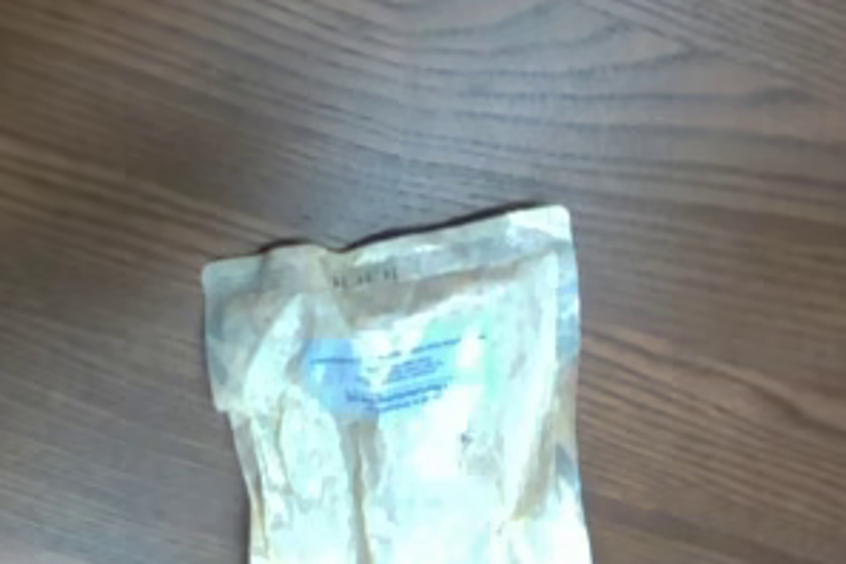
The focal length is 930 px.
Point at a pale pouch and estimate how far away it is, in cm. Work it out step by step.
Pixel: (414, 457)
Opposite edges: (248, 504), (576, 466)
Size in pixels = √((576 − 248)² + (504 − 466)²) = 330 px
Actual size ≈ 13.7 cm
Distance from the camera = focal length × actual size ÷ size in pixels = 930 × 13.7 ÷ 330 = 38.6 cm
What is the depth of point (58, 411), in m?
0.379
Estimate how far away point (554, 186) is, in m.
0.383
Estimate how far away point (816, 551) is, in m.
0.415
